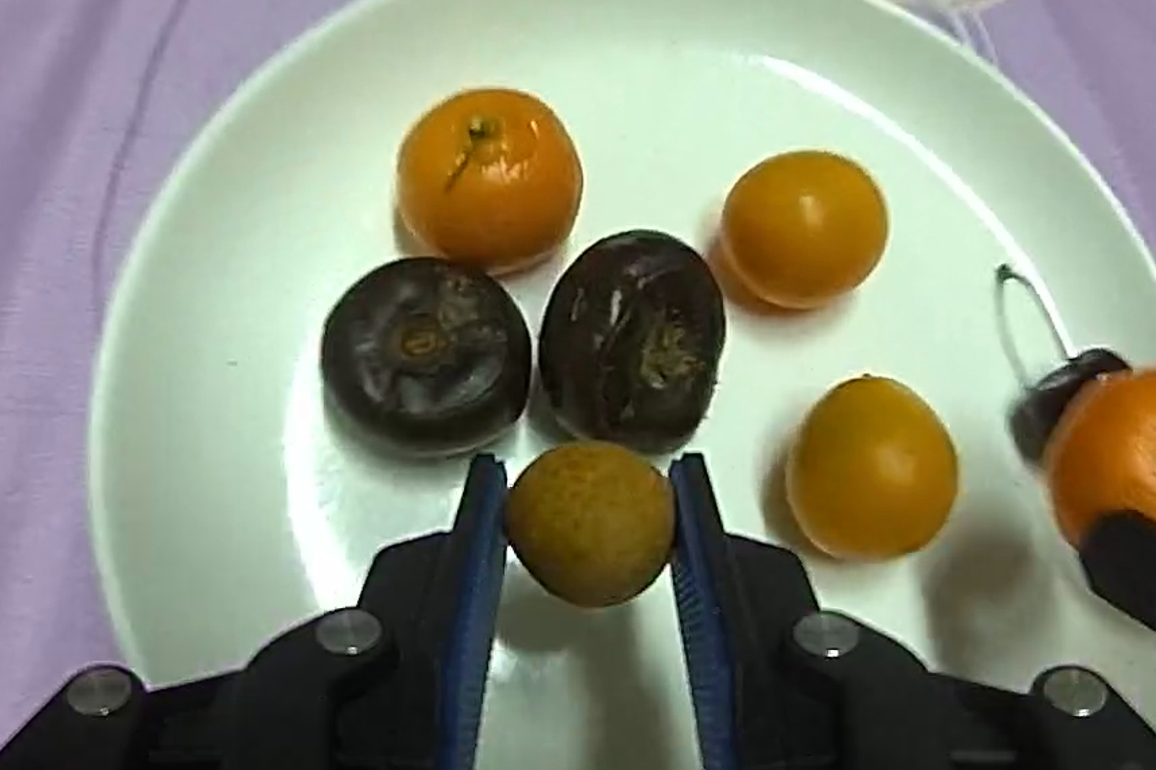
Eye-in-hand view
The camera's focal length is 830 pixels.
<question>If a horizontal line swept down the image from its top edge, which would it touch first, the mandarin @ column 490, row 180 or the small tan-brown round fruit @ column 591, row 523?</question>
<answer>the mandarin</answer>
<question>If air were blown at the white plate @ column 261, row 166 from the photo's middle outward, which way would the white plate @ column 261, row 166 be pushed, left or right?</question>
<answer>left</answer>
